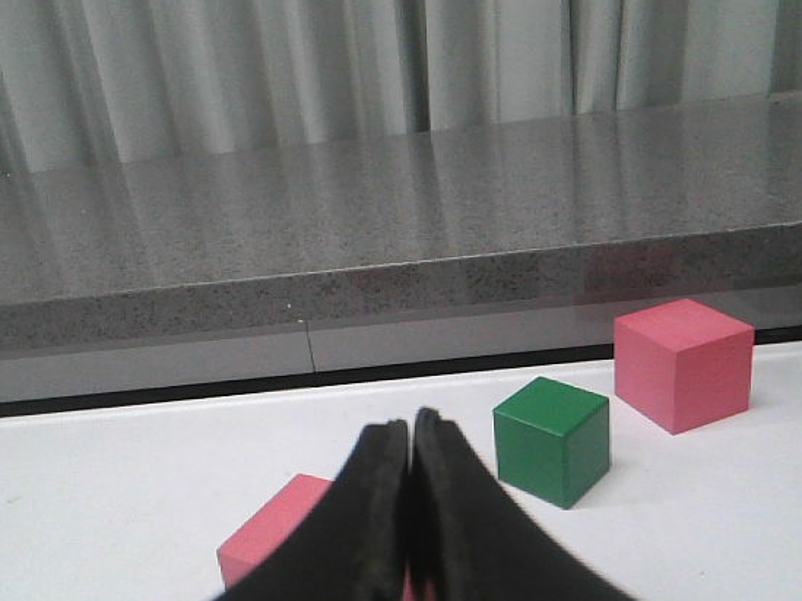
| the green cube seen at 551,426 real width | 7.2 cm |
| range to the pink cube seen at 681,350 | 43.6 cm |
